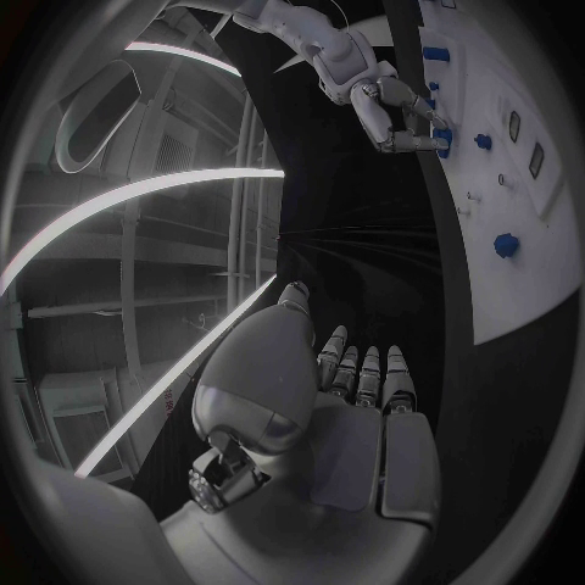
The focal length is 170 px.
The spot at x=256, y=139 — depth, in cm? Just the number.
236.0
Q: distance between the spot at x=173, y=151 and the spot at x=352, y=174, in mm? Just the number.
2256
